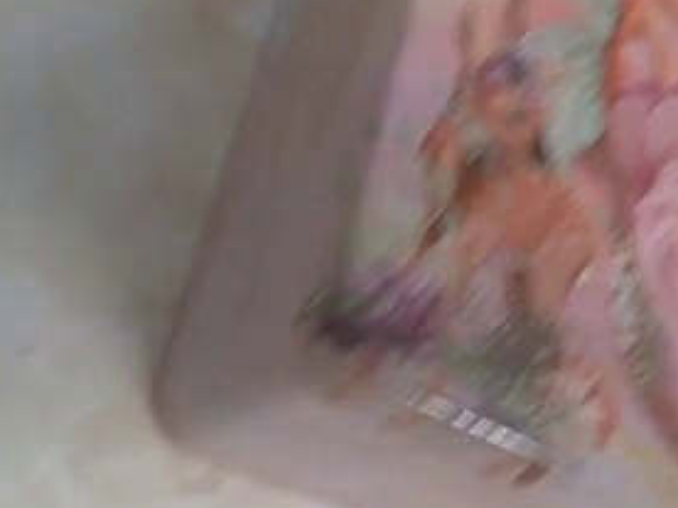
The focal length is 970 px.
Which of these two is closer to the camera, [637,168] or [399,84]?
[399,84]

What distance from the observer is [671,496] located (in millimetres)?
192

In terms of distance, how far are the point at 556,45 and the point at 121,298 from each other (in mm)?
116

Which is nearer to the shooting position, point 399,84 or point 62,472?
point 399,84

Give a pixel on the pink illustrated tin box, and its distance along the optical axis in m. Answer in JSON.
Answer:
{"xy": [381, 315], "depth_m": 0.165}

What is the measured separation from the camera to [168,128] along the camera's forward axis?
25.5cm

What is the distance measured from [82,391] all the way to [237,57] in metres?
0.104

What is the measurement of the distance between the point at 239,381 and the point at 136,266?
0.211ft

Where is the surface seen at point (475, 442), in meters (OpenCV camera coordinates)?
(0.024, 0.034, 0.170)

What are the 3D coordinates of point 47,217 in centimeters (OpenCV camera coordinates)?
(-6.7, -0.8, 23.0)

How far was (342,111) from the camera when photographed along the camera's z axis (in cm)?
19.4

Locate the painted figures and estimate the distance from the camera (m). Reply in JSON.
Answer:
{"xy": [563, 150], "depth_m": 0.205}

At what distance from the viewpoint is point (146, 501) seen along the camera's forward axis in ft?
0.726

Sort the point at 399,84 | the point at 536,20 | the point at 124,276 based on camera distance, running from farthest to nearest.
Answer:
the point at 124,276 → the point at 536,20 → the point at 399,84

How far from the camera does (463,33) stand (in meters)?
0.198

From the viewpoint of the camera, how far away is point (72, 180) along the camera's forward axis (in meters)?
0.236

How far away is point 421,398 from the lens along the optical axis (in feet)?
0.537

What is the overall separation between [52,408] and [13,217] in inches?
1.76

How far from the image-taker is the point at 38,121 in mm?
236
